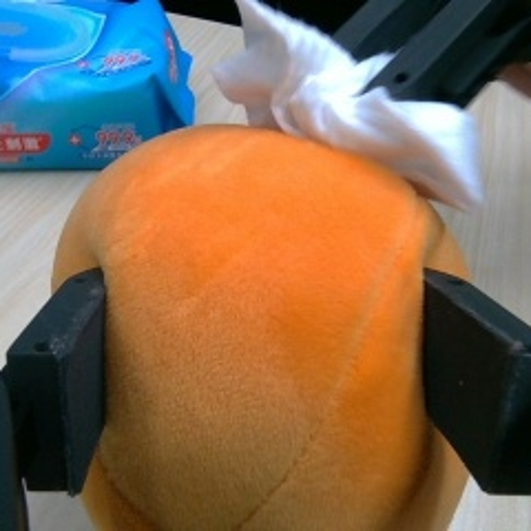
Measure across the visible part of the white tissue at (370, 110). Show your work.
True size ≈ 5.5 cm
Endpoints: (236, 55), (476, 154)
Size in the image = √((476 − 236)² + (154 − 55)²) = 260 px
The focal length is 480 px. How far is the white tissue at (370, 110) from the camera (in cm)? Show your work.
Distance from the camera = focal length × true size / size in the image = 480 × 5.5 / 260 = 10.2 cm
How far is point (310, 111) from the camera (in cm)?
9.9
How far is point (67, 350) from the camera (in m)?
0.065
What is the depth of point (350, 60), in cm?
10.6
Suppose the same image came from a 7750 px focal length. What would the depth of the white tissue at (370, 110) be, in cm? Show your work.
Distance from the camera = focal length × true size / size in the image = 7750 × 5.5 / 260 = 163.9 cm
